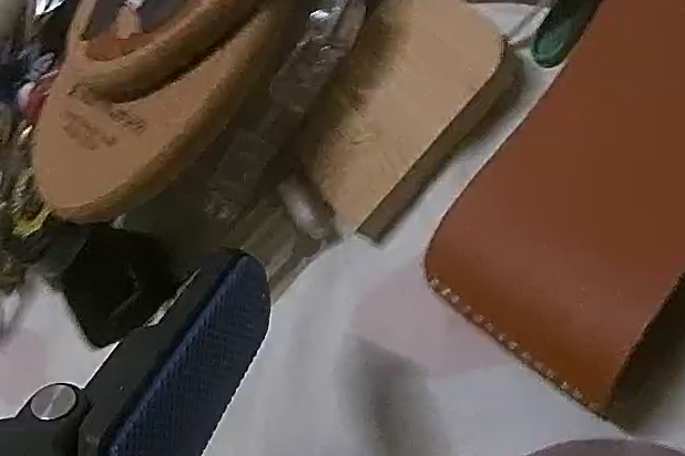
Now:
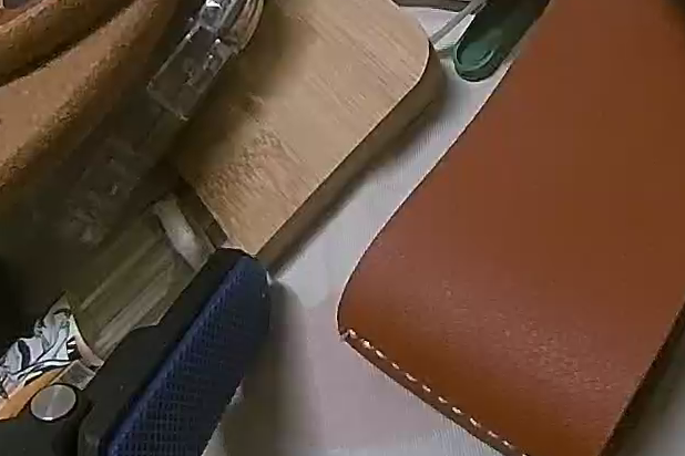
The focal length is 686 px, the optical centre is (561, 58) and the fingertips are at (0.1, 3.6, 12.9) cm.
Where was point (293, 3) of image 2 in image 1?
[389, 11]
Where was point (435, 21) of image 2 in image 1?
[514, 16]
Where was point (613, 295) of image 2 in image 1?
[637, 251]
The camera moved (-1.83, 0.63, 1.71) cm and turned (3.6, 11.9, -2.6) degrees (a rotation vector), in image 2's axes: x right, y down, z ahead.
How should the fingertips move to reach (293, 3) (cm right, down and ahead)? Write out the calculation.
Match in image 1: (389, 11)
Lens distortion: too large to triangulate
Depth ≈ 13.5 cm
Right of the camera ≈ -5.6 cm
Down from the camera ≈ -1.2 cm
Offset = (right, down, depth) − fingertips = (-5.6, -1.2, 13.5) − (0.1, 3.6, 12.9) = (-5.7, -4.8, 0.6) cm
If I closed now, would that point be between the fingertips? no
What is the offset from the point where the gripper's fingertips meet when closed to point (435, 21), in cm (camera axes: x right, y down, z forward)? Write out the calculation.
Match in image 1: (514, 16)
Lens distortion: small
Without the rotation = (514, 16) rotated by (-3.6, -11.9, 2.6) degrees = (368, 53)
Disparity in x = 368 − 435 = -67 px
Pixels from centre = 368 − 561 = -193 px
Depth = (focal length × move right − pixels from centre × move ahead) / disparity = (686 × (-1.83) − (-193) × 1.71) / (-67) = (-1255.38 − (-330.03)) / (-67) = -925.35 / (-67) = 13.8 cm
Right of the camera = (x − centre x) × depth / focal length = (435 − 561) × 13.8 / 686 = -2.5 cm
Down from the camera = (y − centre y) × depth / focal length = (21 − 58) × 13.8 / 686 = -0.7 cm
Offset = (right, down, depth) − fingertips = (-2.5, -0.7, 13.8) − (0.1, 3.6, 12.9) = (-2.6, -4.3, 0.9) cm
If I closed now, would that point be between the fingertips? no
